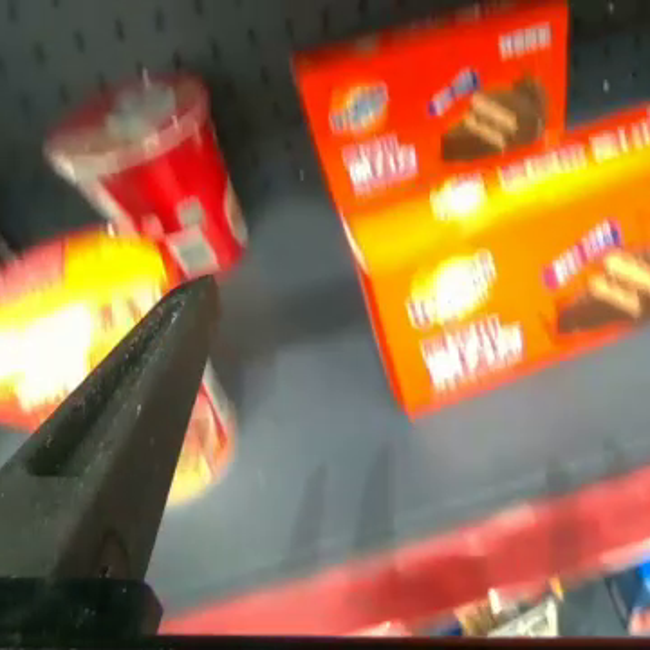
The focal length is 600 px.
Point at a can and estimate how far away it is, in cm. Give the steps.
Position in the image: (134, 150)
Edge pixels: (89, 200), (224, 162)
Size in the image = sqrt((224 - 89)^2 + (200 - 162)^2) = 140 px
Real size ≈ 7.9 cm
Distance = focal length * real size / size in the image = 600 * 7.9 / 140 = 33.9 cm
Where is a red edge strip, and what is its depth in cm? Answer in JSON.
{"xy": [575, 533], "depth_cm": 26.2}
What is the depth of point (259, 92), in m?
0.401
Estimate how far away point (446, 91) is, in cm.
38.1
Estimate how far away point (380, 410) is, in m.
0.303
